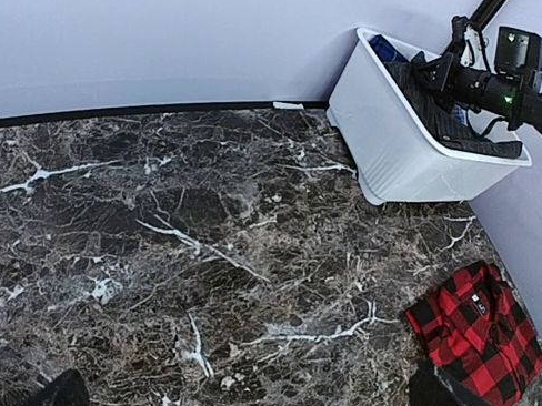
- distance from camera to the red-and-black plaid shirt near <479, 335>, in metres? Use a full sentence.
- The camera is separated from the red-and-black plaid shirt near <479, 335> by 0.483 m.
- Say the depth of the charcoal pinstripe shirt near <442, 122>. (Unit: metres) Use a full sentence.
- The distance from the camera to the charcoal pinstripe shirt near <442, 122> is 0.535 m.
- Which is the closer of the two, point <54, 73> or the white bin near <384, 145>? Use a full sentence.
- Point <54, 73> and the white bin near <384, 145> differ in depth, and the closer of them is point <54, 73>.
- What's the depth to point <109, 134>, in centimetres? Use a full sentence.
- The camera is separated from point <109, 134> by 46.6 cm.
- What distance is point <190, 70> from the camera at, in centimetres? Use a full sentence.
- The depth of point <190, 70> is 52.3 cm.
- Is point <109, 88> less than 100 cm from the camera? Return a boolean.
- True
